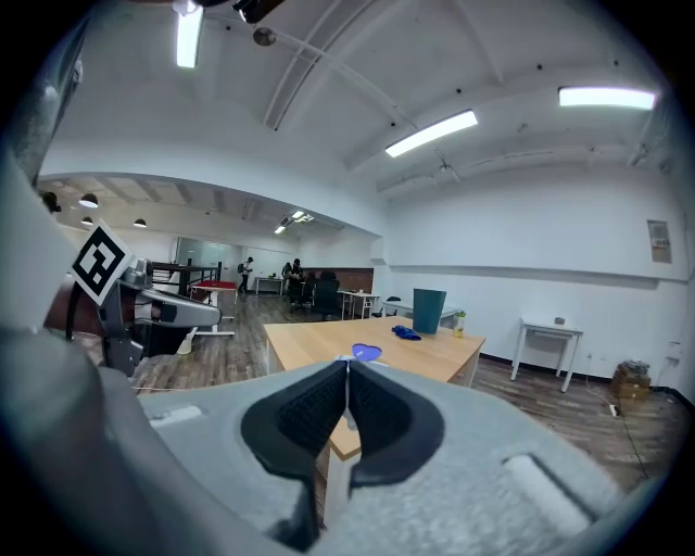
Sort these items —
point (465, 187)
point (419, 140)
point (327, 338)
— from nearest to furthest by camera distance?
point (327, 338), point (419, 140), point (465, 187)

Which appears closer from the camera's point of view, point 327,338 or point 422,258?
point 327,338

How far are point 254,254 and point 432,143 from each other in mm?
5929

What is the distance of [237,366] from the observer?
1401 mm

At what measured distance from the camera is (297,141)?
87.18 inches

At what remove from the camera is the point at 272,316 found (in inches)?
136.80

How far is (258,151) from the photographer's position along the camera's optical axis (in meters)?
1.878

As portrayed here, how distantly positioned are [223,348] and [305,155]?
3.160m

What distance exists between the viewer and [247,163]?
71.14 inches

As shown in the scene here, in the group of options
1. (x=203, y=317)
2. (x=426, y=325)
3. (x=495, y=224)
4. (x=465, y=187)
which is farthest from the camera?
(x=465, y=187)

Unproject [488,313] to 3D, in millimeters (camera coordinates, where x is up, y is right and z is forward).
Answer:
(-537, 2146, 2086)

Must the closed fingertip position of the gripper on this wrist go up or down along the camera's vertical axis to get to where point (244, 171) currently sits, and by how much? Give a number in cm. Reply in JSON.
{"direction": "up", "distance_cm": 155.9}

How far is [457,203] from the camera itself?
249.3 cm

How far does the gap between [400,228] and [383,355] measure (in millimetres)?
3345

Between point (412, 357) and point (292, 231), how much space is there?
6.199m

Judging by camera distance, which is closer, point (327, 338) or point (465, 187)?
point (327, 338)

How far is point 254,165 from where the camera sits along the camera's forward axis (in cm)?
188.2

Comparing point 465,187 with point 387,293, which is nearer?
point 465,187

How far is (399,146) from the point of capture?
1.696m

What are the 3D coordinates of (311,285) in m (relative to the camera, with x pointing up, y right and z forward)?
(-0.164, -1.036, 4.244)

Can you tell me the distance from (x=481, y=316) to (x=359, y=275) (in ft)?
9.983

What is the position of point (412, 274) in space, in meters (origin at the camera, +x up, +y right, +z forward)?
(0.097, 1.283, 3.284)

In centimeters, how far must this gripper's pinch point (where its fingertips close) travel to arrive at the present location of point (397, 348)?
70.4

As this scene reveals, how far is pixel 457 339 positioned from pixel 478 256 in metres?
2.072

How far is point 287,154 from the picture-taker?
215.1cm

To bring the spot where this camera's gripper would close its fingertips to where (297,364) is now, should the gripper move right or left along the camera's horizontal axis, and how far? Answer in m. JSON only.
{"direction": "left", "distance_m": 0.165}

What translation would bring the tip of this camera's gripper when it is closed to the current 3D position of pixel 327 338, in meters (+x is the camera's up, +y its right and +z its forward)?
(-0.234, -0.104, 0.652)
